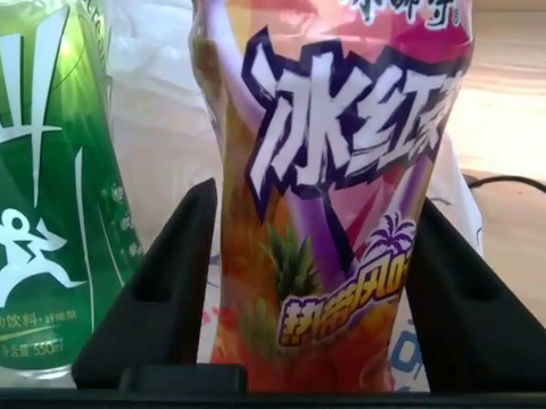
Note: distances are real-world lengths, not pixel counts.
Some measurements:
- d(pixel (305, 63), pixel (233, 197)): 3 cm
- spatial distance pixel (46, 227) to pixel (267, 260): 8 cm
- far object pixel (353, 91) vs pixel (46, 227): pixel (46, 227)
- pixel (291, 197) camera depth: 8 cm
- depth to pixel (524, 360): 7 cm
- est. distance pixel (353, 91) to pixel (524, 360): 6 cm
